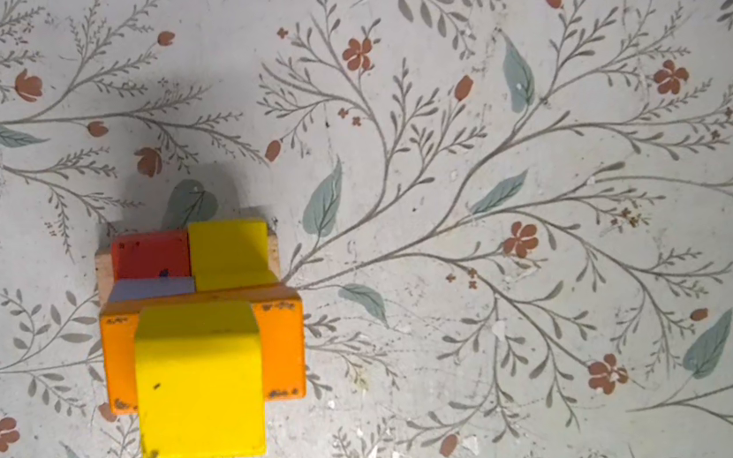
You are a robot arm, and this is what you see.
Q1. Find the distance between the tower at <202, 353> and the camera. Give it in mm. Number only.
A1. 134

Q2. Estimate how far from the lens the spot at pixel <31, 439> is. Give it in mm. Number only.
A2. 233

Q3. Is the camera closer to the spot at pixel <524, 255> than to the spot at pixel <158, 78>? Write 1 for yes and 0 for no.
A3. 0

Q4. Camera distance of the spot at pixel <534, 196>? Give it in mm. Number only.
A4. 291

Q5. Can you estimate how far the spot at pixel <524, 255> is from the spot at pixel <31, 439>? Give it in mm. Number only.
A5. 232

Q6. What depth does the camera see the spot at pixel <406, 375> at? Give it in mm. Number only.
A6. 284

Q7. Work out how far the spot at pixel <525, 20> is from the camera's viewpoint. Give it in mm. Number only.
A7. 278

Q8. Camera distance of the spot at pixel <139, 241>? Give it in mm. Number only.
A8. 210

